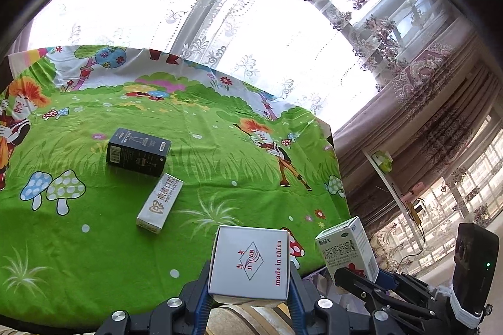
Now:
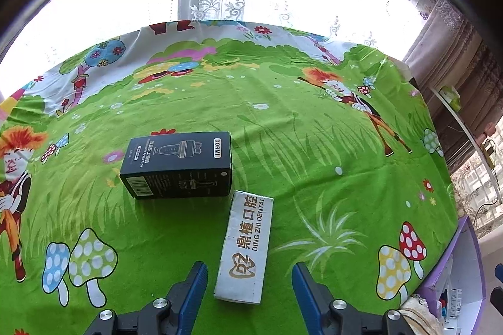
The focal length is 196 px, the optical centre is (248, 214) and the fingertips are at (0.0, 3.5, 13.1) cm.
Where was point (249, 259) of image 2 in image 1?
[161, 205]
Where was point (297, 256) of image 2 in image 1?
[190, 218]
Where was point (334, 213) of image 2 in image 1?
[222, 204]
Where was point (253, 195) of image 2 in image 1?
[173, 177]
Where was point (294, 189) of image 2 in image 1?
[199, 184]
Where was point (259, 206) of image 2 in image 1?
[174, 183]
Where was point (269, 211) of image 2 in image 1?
[179, 187]
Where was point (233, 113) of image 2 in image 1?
[178, 135]
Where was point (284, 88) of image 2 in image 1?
[219, 129]
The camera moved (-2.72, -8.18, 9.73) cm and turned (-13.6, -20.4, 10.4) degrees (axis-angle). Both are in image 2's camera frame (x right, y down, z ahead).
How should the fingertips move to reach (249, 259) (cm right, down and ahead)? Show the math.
Same point in image 1: (161, 205)
Lens distortion: small
Without the rotation = (161, 205) rotated by (13.6, 20.4, -10.4) degrees = (230, 169)
Parallax in y = 169 - 259 = -90 px
Pixels from centre = 169 - 214 = -45 px
Depth = (focal length * move down - pixels from centre * move ahead) / parallax = (196 * (-8.18) - (-45) * 9.73) / (-90) = (-1603.28 - (-437.85)) / (-90) = -1165.43 / (-90) = 12.9 cm
Right of the camera = (x - centre x) * depth / focal length = (249 - 248) * 12.9 / 196 = 0.1 cm
Down from the camera = (y - centre y) * depth / focal length = (259 - 214) * 12.9 / 196 = 3.0 cm
Offset = (right, down, depth) - fingertips = (0.1, 3.0, 12.9) - (0.0, 3.5, 13.1) = (0.1, -0.5, -0.2) cm
Between the fingers? yes
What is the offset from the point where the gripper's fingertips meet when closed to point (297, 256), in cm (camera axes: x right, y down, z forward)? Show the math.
Same point in image 1: (190, 218)
Lens distortion: small
Without the rotation = (190, 218) rotated by (13.6, 20.4, -10.4) degrees = (258, 175)
Parallax in y = 175 - 256 = -81 px
Pixels from centre = 175 - 214 = -39 px
Depth = (focal length * move down - pixels from centre * move ahead) / parallax = (196 * (-8.18) - (-39) * 9.73) / (-81) = (-1603.28 - (-379.47)) / (-81) = -1223.81 / (-81) = 15.1 cm
Right of the camera = (x - centre x) * depth / focal length = (297 - 248) * 15.1 / 196 = 3.8 cm
Down from the camera = (y - centre y) * depth / focal length = (256 - 214) * 15.1 / 196 = 3.2 cm
Offset = (right, down, depth) - fingertips = (3.8, 3.2, 15.1) - (0.0, 3.5, 13.1) = (3.8, -0.3, 2.0) cm
Between the fingers? no
